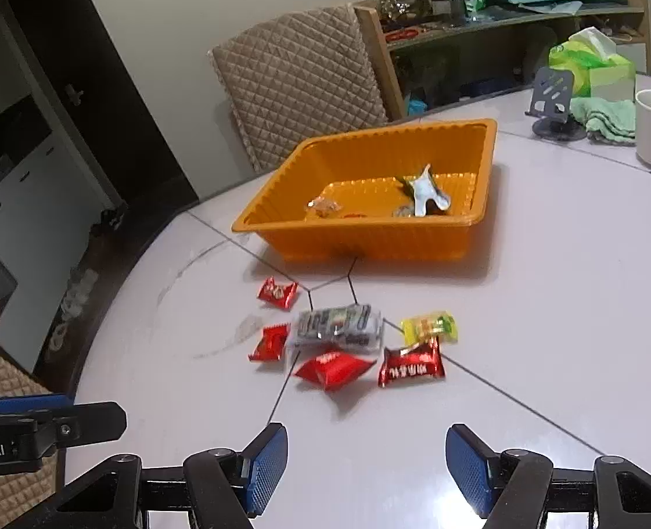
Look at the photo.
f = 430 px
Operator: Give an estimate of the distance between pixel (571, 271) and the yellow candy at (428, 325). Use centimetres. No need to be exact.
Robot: 15 cm
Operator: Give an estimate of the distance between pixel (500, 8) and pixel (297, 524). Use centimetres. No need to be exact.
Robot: 141 cm
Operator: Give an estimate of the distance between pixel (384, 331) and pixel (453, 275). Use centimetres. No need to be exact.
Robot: 9 cm
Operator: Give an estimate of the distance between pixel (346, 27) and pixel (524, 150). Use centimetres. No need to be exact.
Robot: 82 cm
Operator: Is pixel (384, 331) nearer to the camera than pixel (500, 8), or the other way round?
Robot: pixel (384, 331)
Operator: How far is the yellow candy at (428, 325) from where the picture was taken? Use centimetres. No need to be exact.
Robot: 36 cm
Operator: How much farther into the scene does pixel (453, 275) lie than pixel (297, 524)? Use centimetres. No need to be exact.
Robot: 13 cm
